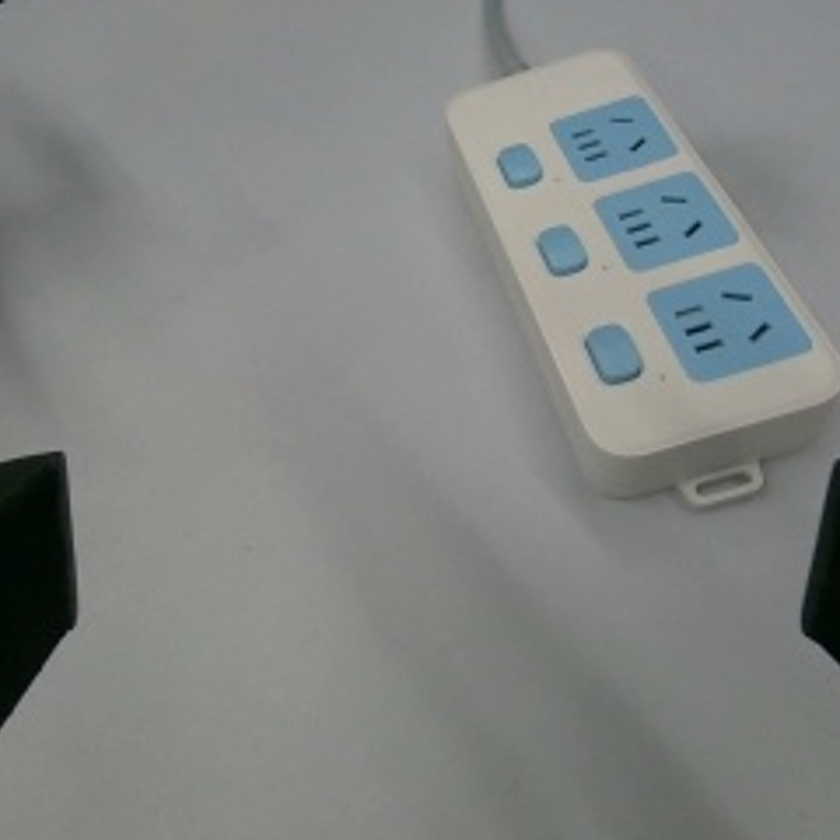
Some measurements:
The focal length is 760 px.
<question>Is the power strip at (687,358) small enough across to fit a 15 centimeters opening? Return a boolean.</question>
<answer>True</answer>
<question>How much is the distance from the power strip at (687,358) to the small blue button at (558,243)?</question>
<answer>Roughly 5.6 centimeters.</answer>
